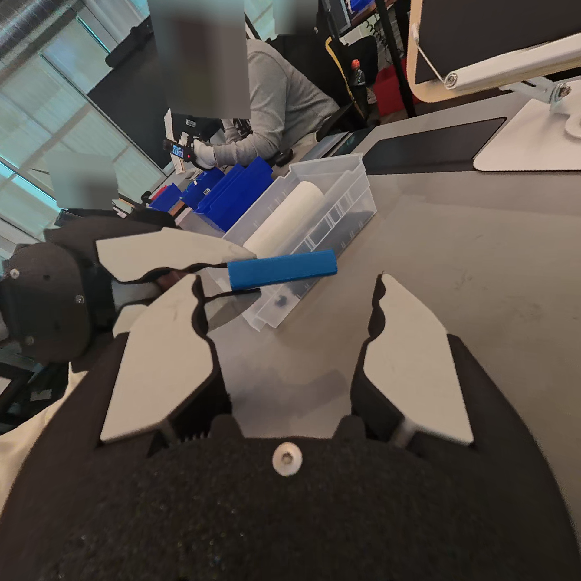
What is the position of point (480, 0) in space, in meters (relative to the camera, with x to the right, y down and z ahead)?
(0.172, -0.263, 0.221)

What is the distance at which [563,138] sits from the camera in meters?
0.288

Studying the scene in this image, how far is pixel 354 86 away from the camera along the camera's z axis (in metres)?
1.211

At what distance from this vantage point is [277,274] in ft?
0.434

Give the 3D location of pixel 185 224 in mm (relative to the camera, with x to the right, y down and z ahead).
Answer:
(-618, -385, 1434)

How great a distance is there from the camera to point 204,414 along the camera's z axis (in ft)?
0.229

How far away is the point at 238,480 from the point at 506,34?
0.368 metres

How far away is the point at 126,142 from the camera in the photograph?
4.106m

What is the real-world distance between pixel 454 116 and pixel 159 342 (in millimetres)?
609

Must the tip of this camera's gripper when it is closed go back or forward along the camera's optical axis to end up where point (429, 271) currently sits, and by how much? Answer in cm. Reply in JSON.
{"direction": "forward", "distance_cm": 15.1}

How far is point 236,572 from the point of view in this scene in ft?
0.120

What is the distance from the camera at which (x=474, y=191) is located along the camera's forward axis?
324 millimetres

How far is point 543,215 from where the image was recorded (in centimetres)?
25.3

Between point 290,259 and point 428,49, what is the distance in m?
0.320

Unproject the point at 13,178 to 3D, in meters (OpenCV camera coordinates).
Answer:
(-4.127, -1.677, 3.636)

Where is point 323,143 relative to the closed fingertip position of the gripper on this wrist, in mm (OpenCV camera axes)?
(100, -434, 592)

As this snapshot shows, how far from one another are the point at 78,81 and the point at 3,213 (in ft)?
7.465

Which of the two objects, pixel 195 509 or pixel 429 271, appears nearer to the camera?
pixel 195 509

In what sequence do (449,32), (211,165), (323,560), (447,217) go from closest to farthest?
(323,560)
(449,32)
(447,217)
(211,165)

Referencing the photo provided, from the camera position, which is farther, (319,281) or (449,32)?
(319,281)

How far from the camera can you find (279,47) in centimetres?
114.9

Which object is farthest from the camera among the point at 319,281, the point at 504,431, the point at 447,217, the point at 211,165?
the point at 211,165

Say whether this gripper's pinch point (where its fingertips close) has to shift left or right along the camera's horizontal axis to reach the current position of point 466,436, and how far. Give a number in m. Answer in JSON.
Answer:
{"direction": "right", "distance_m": 0.042}

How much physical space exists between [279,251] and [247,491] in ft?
1.017

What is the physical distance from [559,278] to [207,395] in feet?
0.987

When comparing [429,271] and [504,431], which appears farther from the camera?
[429,271]

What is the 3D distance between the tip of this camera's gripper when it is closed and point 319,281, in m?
0.263
